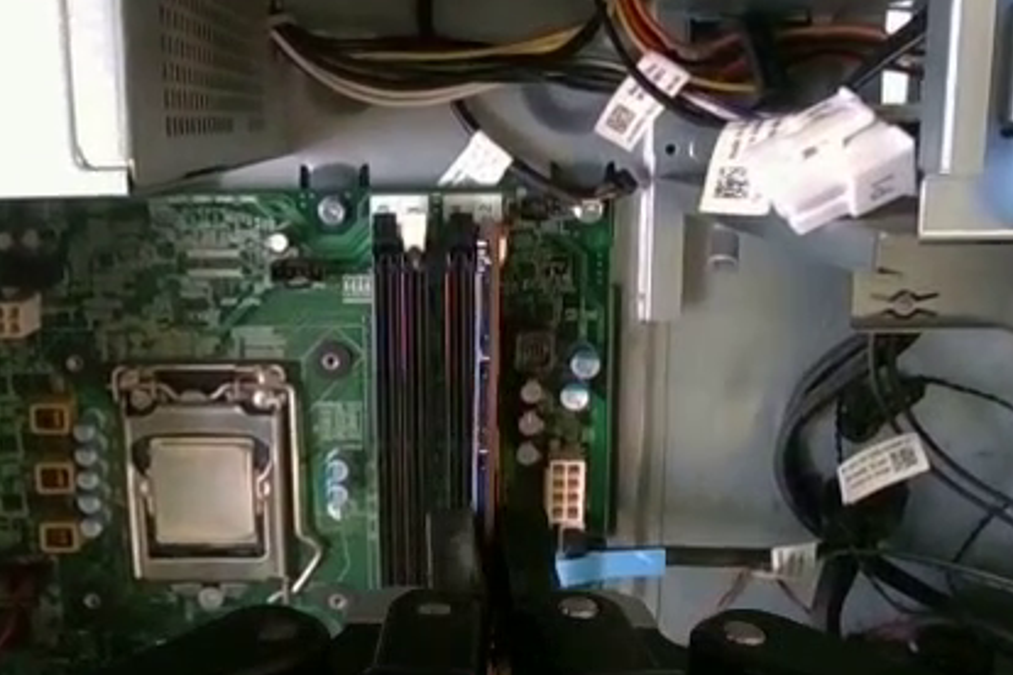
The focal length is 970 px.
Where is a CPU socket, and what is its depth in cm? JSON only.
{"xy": [211, 429], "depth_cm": 28.0}
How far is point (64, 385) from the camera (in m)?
0.283
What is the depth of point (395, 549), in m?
0.285
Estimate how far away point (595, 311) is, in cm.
27.8
